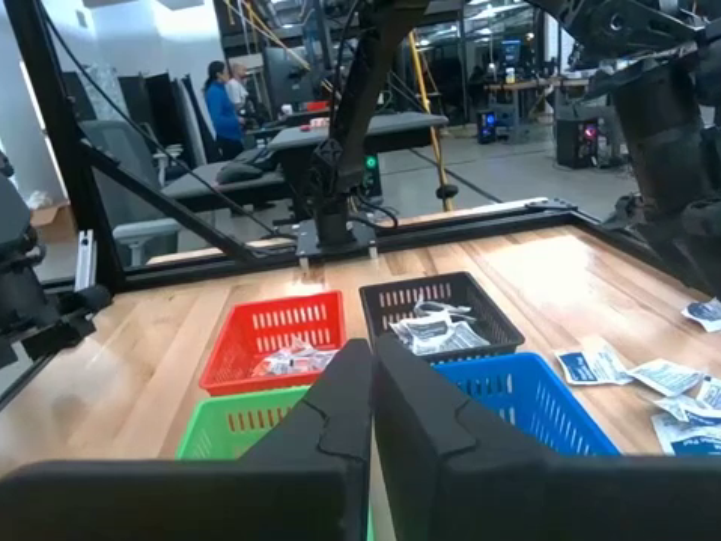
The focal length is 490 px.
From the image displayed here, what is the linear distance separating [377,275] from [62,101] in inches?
19.11

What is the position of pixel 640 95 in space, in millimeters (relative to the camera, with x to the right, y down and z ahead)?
(230, -144, 417)

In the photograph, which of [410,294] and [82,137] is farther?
[82,137]

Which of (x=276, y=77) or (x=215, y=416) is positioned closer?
(x=215, y=416)

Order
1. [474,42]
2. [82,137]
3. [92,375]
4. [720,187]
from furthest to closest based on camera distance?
[474,42] > [82,137] > [92,375] > [720,187]

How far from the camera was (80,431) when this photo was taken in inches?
16.27

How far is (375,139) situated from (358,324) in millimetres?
781

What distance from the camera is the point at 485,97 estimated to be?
4.601m

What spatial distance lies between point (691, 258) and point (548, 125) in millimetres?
4814

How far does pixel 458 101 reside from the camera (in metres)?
4.549

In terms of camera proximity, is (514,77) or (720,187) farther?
(514,77)

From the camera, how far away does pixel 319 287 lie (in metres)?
0.667

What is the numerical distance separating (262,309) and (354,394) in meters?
0.423

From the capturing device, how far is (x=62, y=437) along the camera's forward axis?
40.6cm

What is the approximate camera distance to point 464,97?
4.503m

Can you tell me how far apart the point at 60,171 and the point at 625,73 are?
0.682 m

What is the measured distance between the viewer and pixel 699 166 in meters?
0.416

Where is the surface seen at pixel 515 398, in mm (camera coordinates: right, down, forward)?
(105, 88, 340)

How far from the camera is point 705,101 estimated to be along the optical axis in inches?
15.73

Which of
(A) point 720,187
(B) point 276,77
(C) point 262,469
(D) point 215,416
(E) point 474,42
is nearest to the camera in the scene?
(C) point 262,469

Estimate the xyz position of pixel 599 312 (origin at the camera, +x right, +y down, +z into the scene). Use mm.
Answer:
(238, 42, 504)

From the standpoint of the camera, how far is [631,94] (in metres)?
0.421

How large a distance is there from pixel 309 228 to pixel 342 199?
114 millimetres
